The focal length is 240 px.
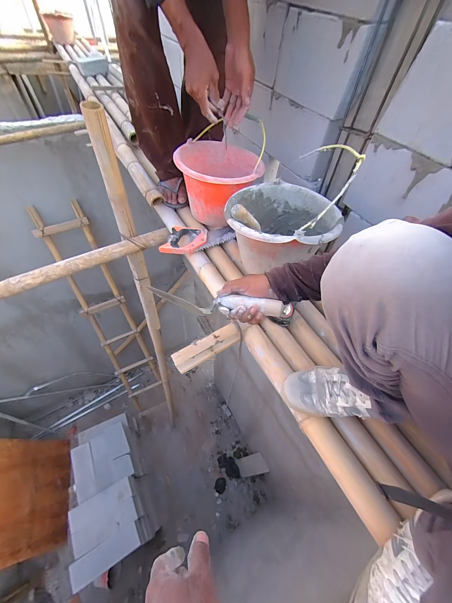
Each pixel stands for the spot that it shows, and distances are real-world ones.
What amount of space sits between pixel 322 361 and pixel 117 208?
0.79m

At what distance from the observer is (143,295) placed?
1158 mm

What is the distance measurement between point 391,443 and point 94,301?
9.025 ft

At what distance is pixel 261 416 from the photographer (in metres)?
2.31

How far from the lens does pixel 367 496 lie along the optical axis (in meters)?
0.42

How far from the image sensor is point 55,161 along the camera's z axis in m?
1.69

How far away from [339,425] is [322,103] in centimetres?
91.2

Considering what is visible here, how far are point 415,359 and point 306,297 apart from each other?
0.24 meters

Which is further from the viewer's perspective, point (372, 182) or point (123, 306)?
point (123, 306)

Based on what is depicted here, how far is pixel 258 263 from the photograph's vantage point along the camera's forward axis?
2.160 ft

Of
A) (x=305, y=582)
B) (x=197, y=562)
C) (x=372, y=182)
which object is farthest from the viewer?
(x=305, y=582)

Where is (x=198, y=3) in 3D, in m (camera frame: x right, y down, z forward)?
(-0.075, -0.832, 0.696)

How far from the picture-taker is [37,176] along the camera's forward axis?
1.73m

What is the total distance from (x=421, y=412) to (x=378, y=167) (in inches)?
25.40

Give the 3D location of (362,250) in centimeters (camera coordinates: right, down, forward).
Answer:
(13.3, -4.9, 23.1)

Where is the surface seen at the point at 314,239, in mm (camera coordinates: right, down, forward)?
(211, -146, 566)

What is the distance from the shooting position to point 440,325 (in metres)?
0.21

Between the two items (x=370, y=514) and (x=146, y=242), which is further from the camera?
(x=146, y=242)

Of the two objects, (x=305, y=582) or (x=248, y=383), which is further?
(x=248, y=383)

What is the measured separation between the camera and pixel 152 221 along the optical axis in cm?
216.8

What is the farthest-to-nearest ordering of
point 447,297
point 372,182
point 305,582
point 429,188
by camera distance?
point 305,582 → point 372,182 → point 429,188 → point 447,297

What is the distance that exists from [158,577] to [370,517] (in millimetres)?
381

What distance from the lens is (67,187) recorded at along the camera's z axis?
6.073 feet
